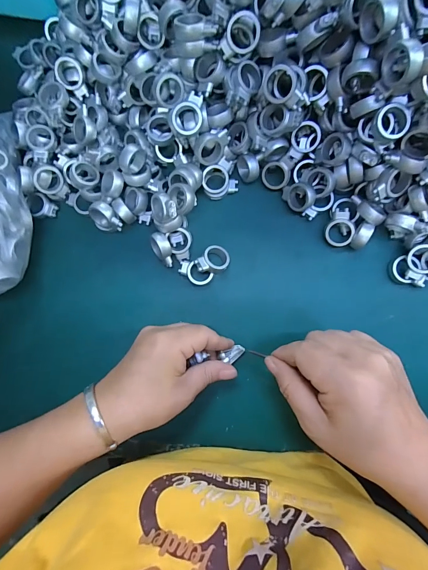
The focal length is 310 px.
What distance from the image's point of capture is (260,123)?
27.1 centimetres

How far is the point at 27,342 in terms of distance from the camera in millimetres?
313

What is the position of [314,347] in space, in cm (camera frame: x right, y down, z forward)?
(6.9, 4.2, 21.3)

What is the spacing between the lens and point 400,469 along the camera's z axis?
0.18 metres

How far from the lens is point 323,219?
0.30 metres

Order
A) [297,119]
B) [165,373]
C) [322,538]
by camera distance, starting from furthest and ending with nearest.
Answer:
1. [297,119]
2. [165,373]
3. [322,538]

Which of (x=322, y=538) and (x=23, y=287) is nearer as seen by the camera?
(x=322, y=538)

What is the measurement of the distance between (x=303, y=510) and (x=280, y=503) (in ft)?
0.04

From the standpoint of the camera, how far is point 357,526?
18.4cm

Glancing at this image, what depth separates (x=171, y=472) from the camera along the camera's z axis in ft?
0.66

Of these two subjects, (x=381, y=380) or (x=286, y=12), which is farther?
(x=286, y=12)

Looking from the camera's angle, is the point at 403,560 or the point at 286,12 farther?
the point at 286,12

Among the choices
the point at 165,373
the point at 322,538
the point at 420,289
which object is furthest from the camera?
the point at 420,289

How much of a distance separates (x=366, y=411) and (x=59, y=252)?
11.81 inches

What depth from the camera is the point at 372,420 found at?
0.18 m

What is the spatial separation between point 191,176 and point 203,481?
0.23 m

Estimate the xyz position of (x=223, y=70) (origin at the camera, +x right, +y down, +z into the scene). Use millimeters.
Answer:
(8, -177, 257)

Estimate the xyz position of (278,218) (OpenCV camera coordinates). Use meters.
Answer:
(0.064, -0.065, 0.306)

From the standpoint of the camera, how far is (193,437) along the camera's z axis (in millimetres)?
293

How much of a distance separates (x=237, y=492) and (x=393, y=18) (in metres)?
0.32

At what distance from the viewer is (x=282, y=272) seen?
0.30 meters

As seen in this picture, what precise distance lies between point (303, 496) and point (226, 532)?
2.34 inches

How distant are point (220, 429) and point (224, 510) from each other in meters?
0.11
